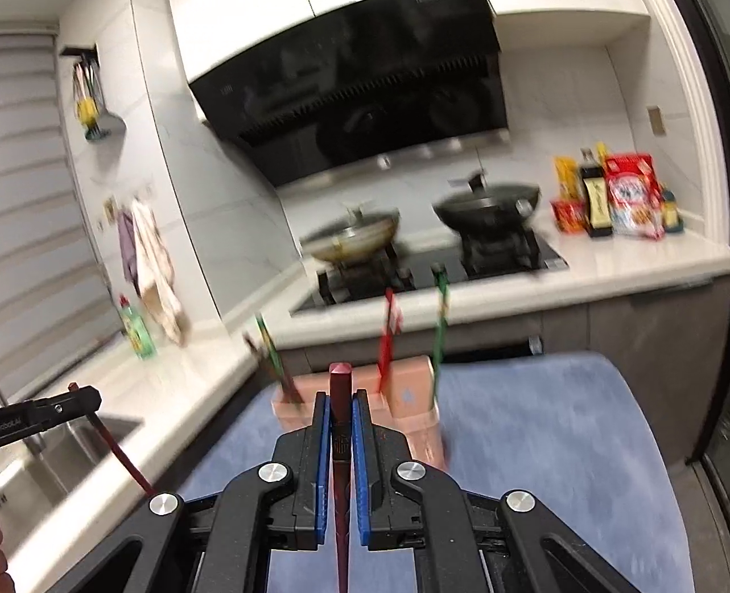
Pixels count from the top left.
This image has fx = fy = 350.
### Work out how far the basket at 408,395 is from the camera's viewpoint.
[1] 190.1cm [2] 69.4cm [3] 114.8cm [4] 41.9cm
[4] 41.9cm

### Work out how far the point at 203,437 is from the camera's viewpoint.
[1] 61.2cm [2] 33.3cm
[1] 61.2cm

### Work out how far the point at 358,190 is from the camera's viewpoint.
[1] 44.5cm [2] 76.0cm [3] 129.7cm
[3] 129.7cm

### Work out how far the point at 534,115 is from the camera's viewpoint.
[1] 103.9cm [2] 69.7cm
[1] 103.9cm

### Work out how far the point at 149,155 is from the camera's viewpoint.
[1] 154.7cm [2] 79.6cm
[2] 79.6cm

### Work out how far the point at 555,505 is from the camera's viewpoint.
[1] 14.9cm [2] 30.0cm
[2] 30.0cm

